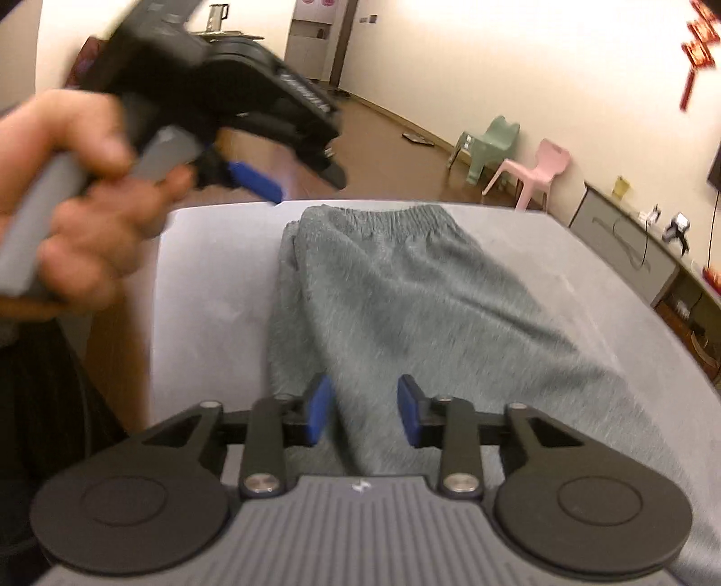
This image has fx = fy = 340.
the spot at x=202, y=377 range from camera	185 mm
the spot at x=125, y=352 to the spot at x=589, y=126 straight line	2531 mm
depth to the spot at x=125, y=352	817 mm
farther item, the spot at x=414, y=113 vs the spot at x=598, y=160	The spot at x=414, y=113
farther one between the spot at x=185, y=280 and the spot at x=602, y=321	The spot at x=602, y=321
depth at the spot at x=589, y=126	1495 mm
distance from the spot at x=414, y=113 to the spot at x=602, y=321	3245 mm
